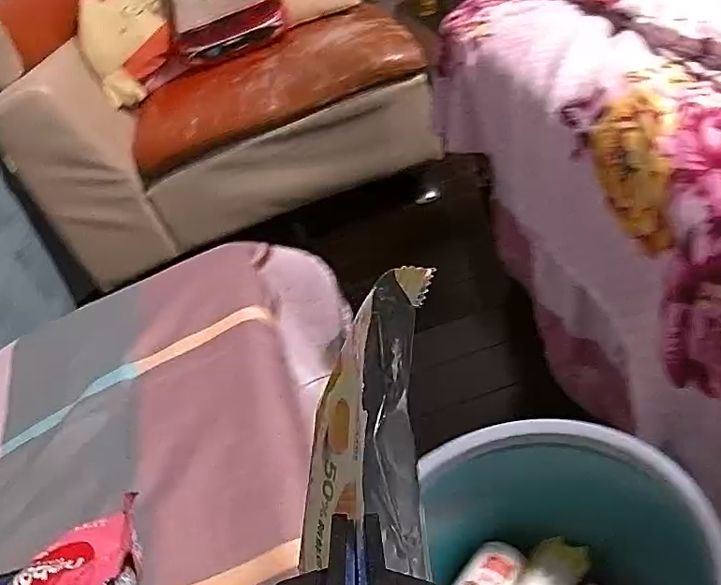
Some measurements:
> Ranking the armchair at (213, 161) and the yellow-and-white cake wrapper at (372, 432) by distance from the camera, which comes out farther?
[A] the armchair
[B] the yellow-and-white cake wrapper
A
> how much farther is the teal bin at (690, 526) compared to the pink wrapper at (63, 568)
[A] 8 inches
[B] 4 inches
B
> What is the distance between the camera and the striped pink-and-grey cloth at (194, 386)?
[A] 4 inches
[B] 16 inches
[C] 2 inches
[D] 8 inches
B
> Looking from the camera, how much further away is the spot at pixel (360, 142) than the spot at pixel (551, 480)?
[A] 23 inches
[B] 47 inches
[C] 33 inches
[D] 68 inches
C
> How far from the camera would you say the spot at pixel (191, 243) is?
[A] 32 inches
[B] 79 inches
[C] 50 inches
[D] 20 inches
C
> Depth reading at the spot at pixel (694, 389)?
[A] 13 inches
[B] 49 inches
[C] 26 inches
A
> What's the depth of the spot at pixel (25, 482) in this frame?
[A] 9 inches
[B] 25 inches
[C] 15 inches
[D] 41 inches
C
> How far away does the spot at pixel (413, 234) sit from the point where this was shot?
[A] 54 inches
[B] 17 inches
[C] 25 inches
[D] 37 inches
A
